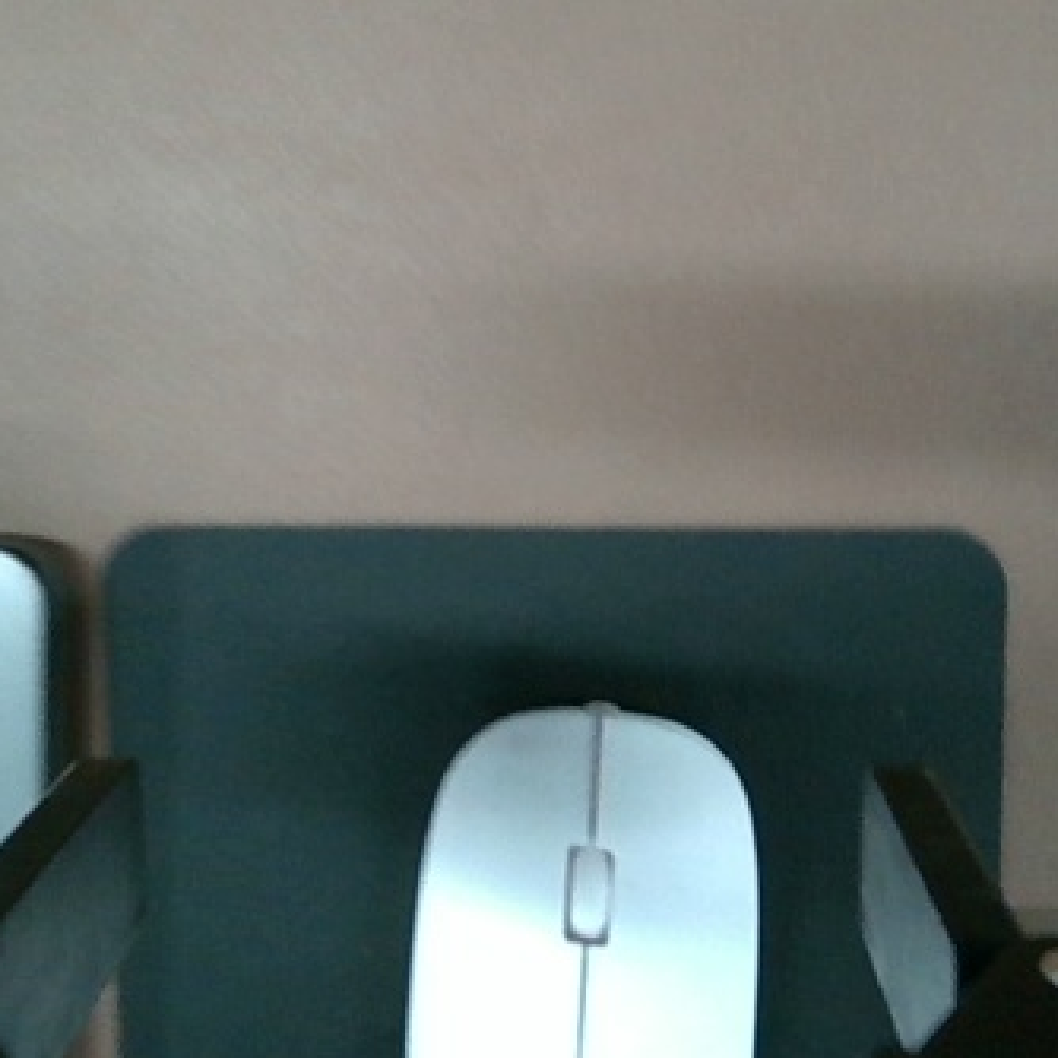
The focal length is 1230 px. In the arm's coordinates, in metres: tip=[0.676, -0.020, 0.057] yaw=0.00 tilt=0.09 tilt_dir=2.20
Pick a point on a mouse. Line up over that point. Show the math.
Mouse: pixel (587, 891)
Spot straight below the gripper: (534, 730)
Error right in the image ≈ 0.009 m
Error up in the image ≈ -0.026 m
Image right, in the arm's axes = (cos(yaw), sin(yaw)) = (cos(0.00), sin(0.00)) = (1.000, 0.000)
Image up, in the arm's axes = (-sin(yaw), cos(yaw)) = (0.000, 1.000)
Move = error right * image right + error up * image up = 0.009 * (1.000, 0.000) + (-0.026) * (0.000, 1.000) = (0.009, -0.026) m
Target = tip + move = (0.676, -0.020) + (0.009, -0.026) = (0.685, -0.046) m
Distance to move = sqrt(0.009^2 + (-0.026)^2) = 0.028 m
Lined up to begin with (within 0.02 m)? 0.028 >= 0.02, so no
